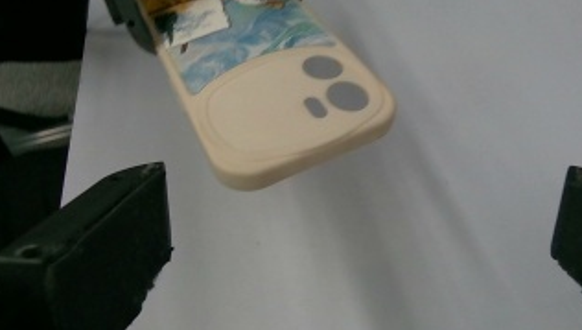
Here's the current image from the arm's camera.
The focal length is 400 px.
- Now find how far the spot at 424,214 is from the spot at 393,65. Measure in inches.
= 5.6
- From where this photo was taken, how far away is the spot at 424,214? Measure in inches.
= 9.8
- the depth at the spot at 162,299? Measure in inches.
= 9.8
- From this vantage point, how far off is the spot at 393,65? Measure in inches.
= 13.0
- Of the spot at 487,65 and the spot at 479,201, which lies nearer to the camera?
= spot at 479,201
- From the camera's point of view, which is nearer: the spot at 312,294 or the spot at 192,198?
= spot at 312,294
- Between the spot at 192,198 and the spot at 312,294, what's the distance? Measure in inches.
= 4.4
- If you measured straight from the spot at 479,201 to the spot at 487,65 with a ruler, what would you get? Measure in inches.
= 5.2
